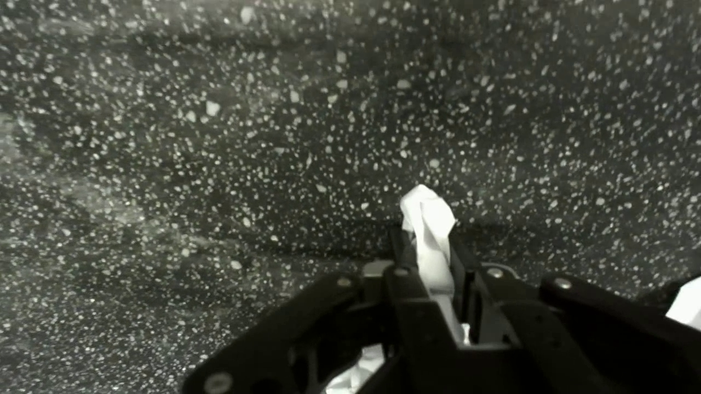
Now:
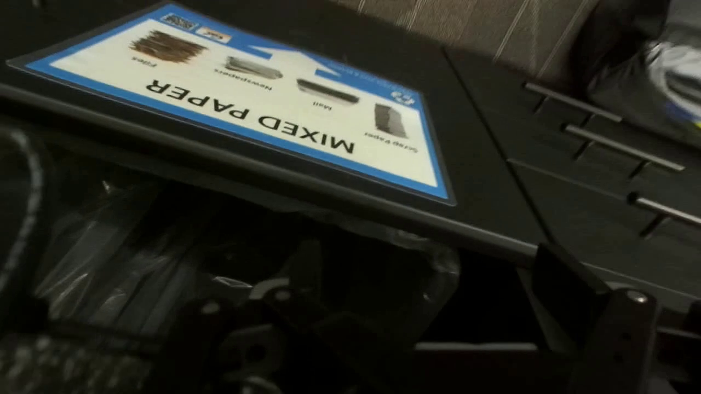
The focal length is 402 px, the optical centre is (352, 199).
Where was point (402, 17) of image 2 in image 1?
out of view
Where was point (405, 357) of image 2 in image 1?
on the gripper
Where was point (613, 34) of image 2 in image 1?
out of view
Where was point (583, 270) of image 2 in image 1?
on the gripper
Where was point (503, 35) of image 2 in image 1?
out of view
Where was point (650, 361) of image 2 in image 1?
on the gripper
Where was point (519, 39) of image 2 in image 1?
out of view
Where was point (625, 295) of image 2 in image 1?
on the gripper
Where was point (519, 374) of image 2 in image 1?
on the gripper
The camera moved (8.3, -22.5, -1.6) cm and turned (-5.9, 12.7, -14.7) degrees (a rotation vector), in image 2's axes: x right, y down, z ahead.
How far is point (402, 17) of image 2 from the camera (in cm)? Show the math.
Same point in image 1: out of view, so can't triangulate
Estimated depth ~ 77.9 cm
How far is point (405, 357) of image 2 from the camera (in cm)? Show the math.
Same point in image 1: it moves with the camera, so can't triangulate
Estimated depth ~ 8.3 cm
